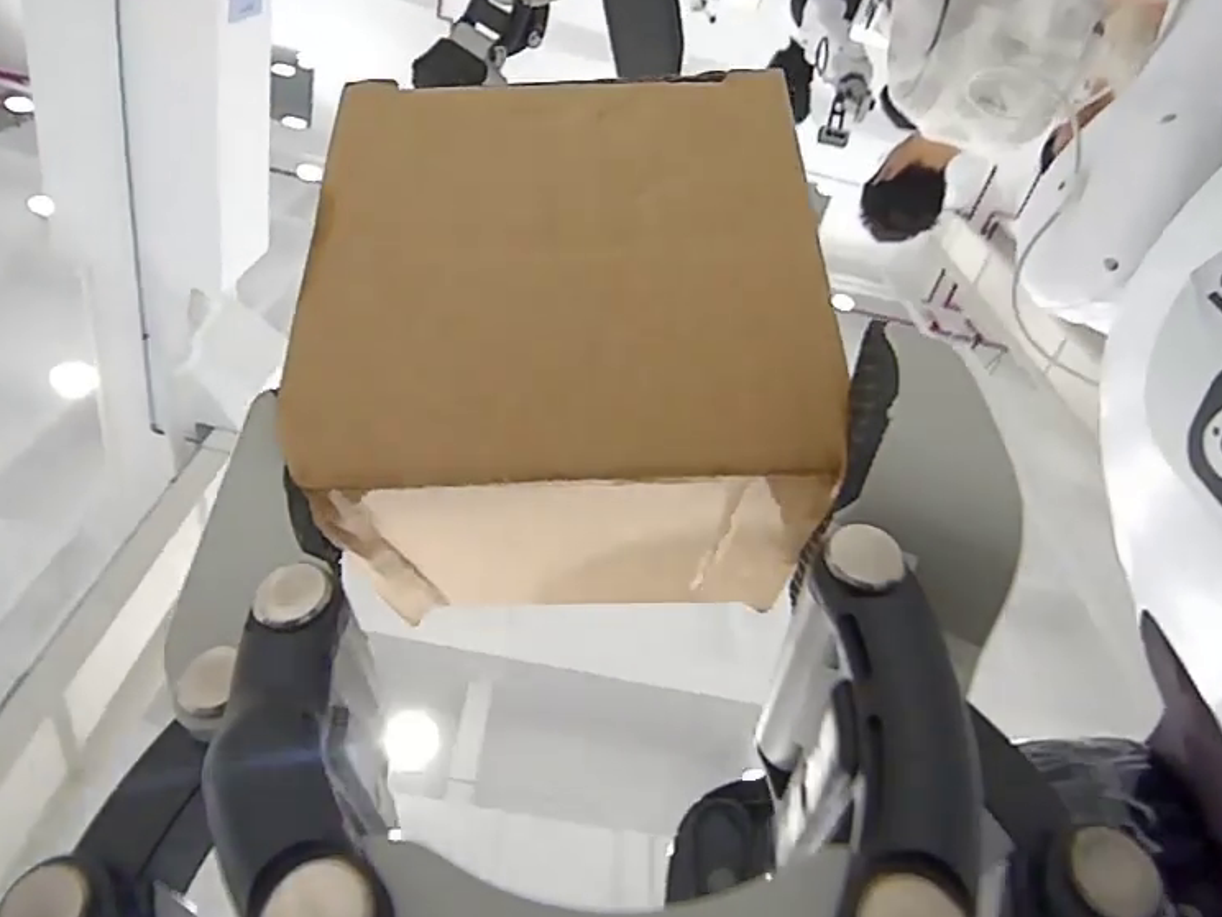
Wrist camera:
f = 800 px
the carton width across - 2.9 inches
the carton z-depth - 4.3 inches
